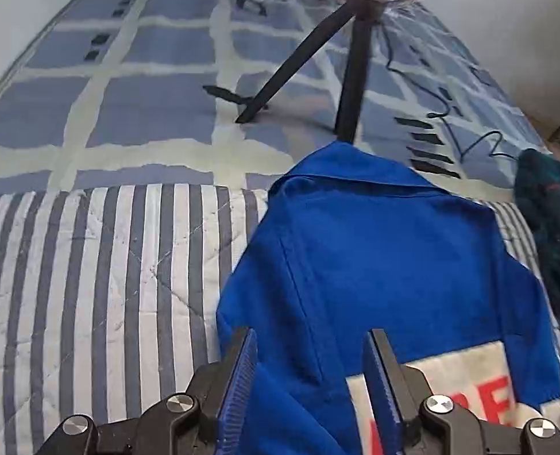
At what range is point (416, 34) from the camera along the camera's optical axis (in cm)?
76.7

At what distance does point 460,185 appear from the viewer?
1.330ft

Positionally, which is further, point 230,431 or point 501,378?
point 501,378

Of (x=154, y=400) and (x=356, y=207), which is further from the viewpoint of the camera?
(x=356, y=207)

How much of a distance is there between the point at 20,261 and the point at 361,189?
10.68 inches

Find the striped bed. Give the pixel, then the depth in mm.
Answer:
(35, 321), 180 mm

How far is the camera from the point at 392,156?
1.298 feet

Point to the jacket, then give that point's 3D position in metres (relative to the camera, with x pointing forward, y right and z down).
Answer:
(379,286), at (0.249, 0.073, 0.043)

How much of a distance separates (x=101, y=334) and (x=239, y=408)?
0.482ft

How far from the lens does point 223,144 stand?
0.326 m

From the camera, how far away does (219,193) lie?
278 mm

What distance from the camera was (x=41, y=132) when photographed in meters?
0.283

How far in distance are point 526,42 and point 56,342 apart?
208.3cm

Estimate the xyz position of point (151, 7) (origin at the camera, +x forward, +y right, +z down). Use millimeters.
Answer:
(488, -223, -375)

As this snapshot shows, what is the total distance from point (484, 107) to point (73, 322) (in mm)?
753

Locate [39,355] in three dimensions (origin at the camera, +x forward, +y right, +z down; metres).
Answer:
(0.169, -0.149, 0.075)

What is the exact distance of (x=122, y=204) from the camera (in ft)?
0.812

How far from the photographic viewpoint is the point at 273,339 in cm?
21.1

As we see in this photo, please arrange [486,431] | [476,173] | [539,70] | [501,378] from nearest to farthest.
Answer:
[486,431]
[501,378]
[476,173]
[539,70]
